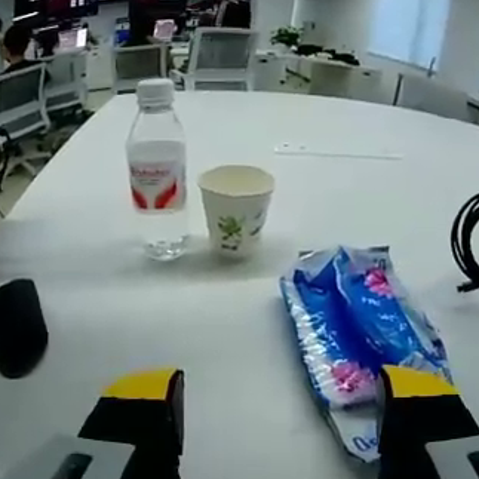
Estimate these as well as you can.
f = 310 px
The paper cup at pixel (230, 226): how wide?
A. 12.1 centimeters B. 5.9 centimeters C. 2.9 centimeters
B
